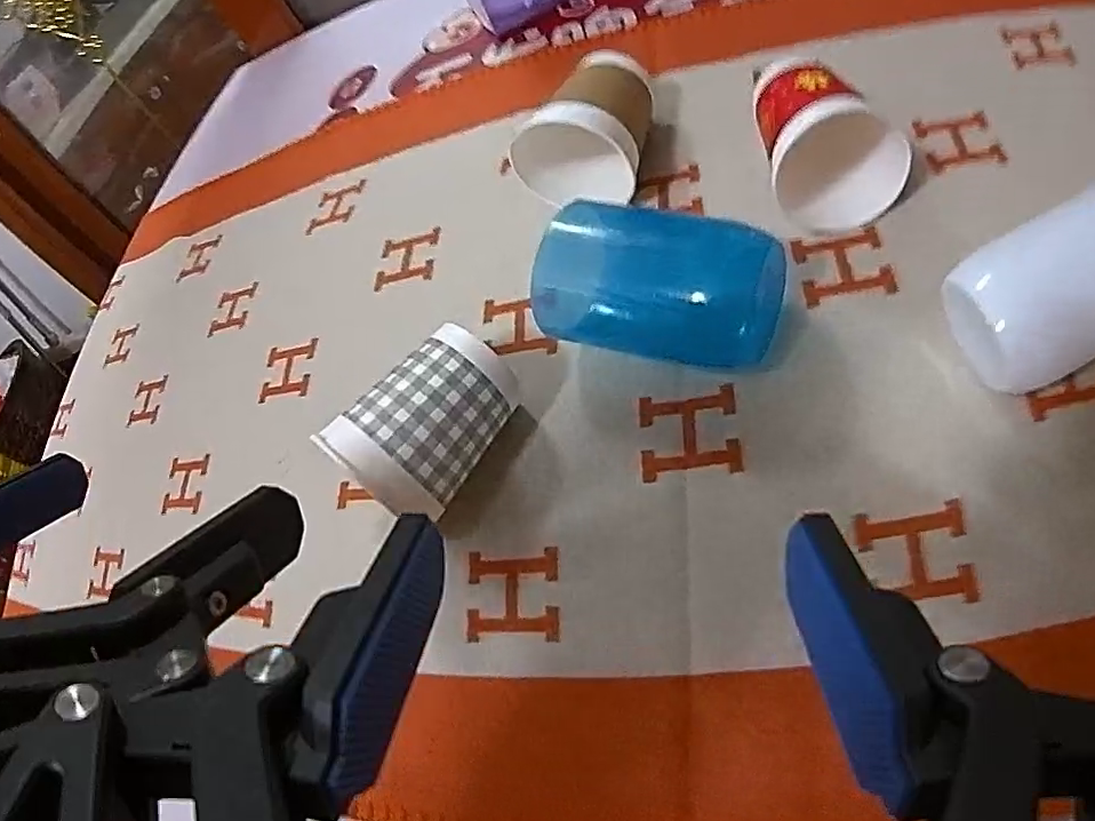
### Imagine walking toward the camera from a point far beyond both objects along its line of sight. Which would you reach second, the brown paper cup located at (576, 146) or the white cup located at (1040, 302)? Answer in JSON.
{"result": "the white cup"}

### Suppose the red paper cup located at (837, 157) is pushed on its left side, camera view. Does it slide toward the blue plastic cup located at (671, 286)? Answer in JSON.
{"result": "no"}

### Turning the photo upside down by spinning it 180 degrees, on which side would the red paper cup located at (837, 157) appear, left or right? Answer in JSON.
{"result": "left"}

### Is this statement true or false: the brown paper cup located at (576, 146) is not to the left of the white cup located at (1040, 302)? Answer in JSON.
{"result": "false"}

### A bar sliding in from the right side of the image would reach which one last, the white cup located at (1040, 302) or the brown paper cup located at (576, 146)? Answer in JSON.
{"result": "the brown paper cup"}

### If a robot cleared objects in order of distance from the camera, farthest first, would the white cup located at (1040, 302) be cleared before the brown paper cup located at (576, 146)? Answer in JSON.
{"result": "no"}

